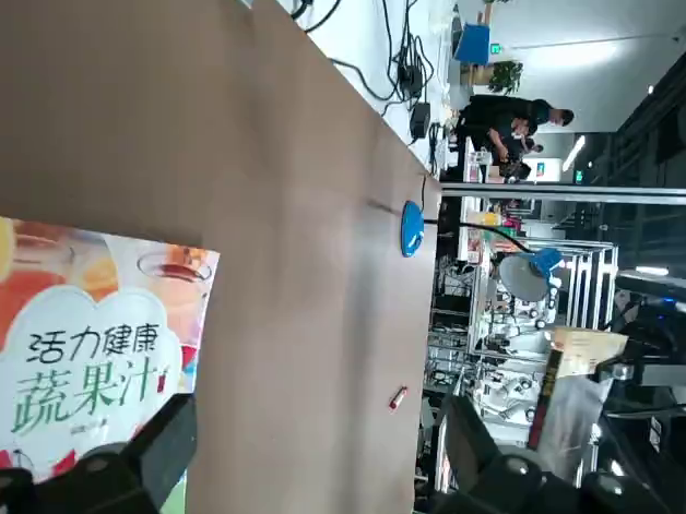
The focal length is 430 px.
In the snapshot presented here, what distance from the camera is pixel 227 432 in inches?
15.77

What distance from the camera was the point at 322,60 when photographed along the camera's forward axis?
1.750ft

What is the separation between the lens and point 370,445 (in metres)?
0.868

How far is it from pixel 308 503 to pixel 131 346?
1.448 ft

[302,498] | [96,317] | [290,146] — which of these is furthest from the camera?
[302,498]

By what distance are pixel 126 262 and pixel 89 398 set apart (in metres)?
0.084

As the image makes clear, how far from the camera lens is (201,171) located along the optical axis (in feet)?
1.125

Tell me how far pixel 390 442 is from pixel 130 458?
1032 mm

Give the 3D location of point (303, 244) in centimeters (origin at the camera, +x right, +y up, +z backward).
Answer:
(-4.9, 1.5, -52.1)

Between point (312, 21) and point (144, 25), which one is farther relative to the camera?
point (312, 21)

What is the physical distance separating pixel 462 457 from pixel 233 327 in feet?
1.024

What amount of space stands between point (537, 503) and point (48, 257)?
243mm

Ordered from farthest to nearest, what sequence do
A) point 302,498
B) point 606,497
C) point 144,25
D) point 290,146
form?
point 302,498 > point 290,146 > point 144,25 > point 606,497

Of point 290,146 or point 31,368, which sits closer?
point 31,368

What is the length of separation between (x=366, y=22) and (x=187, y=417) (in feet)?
2.219

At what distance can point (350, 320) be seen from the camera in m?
0.699

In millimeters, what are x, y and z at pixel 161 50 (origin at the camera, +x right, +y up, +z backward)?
(-126, 144, -296)

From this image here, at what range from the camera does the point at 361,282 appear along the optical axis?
0.739 metres

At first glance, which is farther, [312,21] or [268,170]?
[312,21]

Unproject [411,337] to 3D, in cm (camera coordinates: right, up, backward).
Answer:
(18.9, -22.4, -117.1)

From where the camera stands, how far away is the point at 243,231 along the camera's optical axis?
1.318ft

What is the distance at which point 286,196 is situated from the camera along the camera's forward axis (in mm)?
475

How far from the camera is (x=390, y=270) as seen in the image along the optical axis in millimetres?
915
